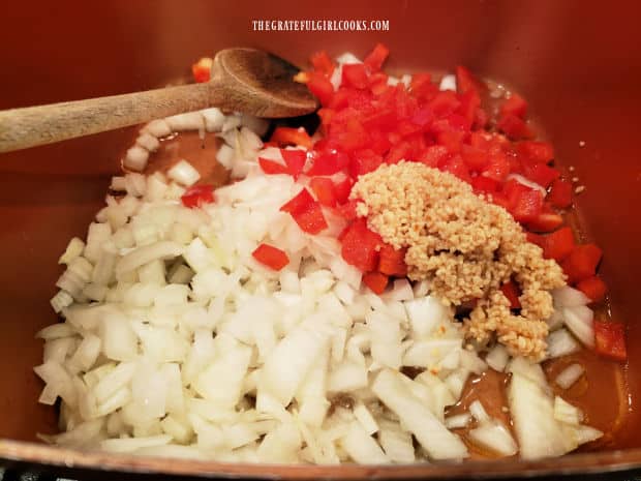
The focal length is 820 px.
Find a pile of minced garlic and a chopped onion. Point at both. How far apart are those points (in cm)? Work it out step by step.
Pile of minced garlic: pixel (462, 250), depth ≈ 25.3 cm
Chopped onion: pixel (580, 323), depth ≈ 27.0 cm
Gap in the image plane ≈ 4.8 cm
Depth gap = 27.0 - 25.3 = 1.7 cm
Distance = √(gap in the image plane² + depth gap²) = √(4.8² + 1.7²) = 5.1 cm
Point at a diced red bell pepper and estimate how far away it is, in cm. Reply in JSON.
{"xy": [361, 246], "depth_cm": 26.5}
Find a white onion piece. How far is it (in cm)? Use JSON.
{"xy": [418, 418], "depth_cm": 24.4}
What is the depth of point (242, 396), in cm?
24.8
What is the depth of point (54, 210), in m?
0.270
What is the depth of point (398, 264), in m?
0.265
